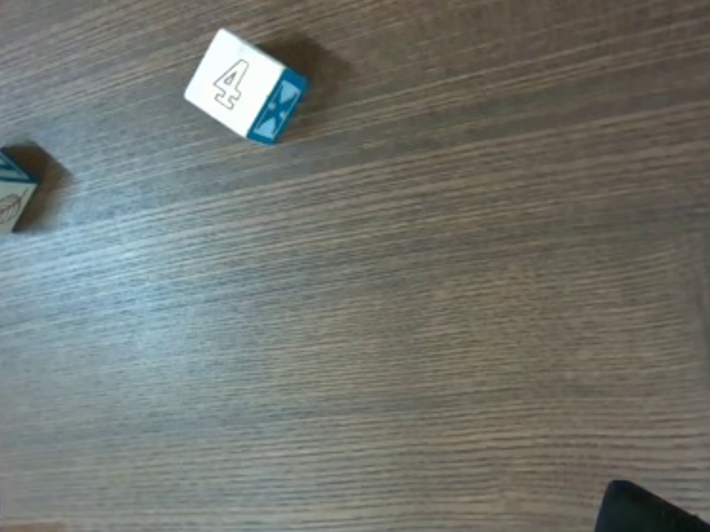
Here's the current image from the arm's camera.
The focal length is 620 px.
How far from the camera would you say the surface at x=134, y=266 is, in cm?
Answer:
That's 27.4 centimetres.
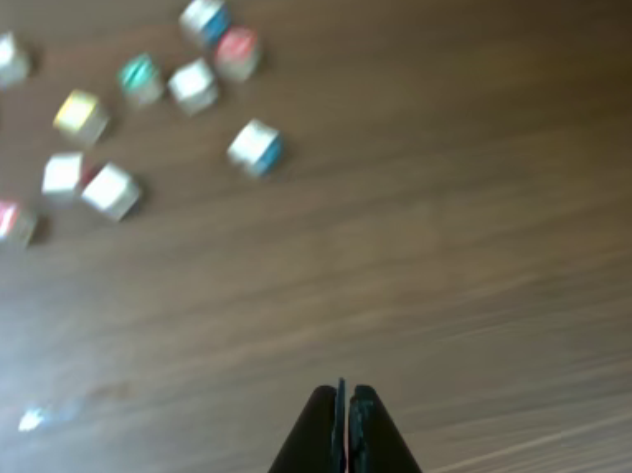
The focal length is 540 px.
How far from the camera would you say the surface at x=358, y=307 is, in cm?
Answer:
That's 46.7 centimetres.
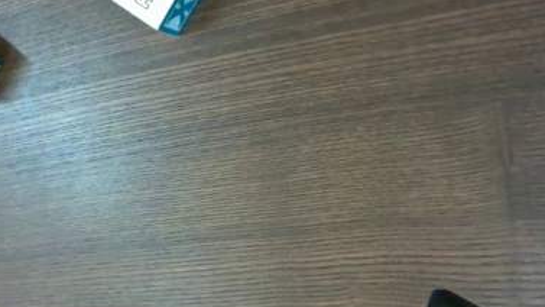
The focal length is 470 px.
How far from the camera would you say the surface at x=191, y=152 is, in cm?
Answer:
That's 25.8 centimetres.
